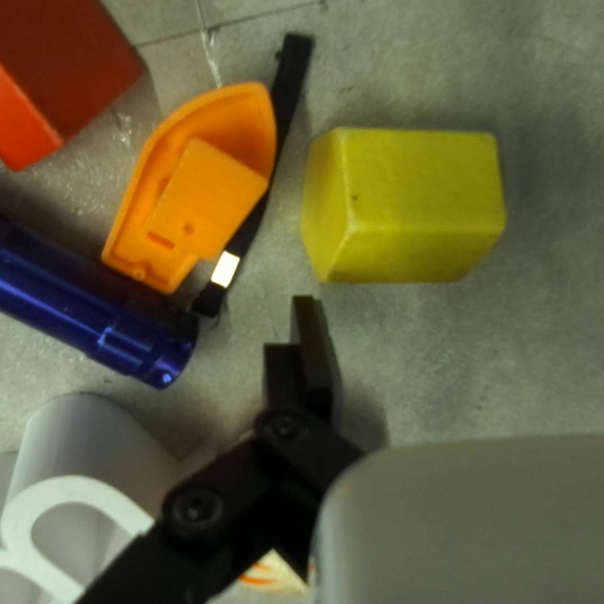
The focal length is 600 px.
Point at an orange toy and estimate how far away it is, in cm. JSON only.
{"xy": [206, 162], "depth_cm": 12.7}
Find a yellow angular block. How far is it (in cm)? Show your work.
Pixel: (404, 212)
Endpoints: (302, 204), (503, 204)
Size in the image = 503 - 302 = 201 px
True size ≈ 5.0 cm
Distance from the camera = focal length * true size / size in the image = 600 * 5.0 / 201 = 14.9 cm
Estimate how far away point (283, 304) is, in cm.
18.7
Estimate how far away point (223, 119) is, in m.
0.140
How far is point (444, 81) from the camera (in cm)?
16.7
